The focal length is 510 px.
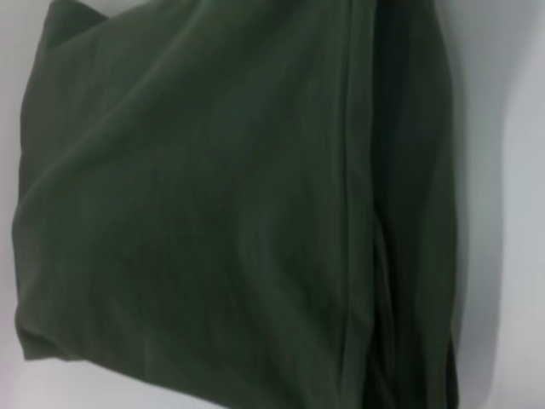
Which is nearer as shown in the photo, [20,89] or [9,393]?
[9,393]

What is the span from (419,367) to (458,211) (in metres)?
0.068

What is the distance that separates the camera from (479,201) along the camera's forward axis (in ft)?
0.726

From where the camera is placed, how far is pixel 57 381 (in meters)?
0.337

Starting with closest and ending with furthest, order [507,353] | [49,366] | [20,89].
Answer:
[507,353] → [49,366] → [20,89]

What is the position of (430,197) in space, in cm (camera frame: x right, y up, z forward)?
(6.6, 0.4, 22.5)

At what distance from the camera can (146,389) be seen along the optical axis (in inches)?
11.77

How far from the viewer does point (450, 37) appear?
24.1 cm

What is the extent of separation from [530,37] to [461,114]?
42 mm

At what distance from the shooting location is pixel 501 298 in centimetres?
21.1

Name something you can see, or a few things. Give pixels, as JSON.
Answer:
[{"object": "shirt", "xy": [231, 214]}]

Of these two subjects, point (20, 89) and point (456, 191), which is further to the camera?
point (20, 89)

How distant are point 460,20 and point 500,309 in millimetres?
132

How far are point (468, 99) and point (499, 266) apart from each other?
7.5 centimetres

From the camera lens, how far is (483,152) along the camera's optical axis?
0.733 feet

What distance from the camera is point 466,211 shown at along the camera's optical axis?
22.3 centimetres

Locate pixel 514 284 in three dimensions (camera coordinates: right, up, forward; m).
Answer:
(0.095, -0.031, 0.210)

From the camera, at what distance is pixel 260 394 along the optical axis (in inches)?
9.73
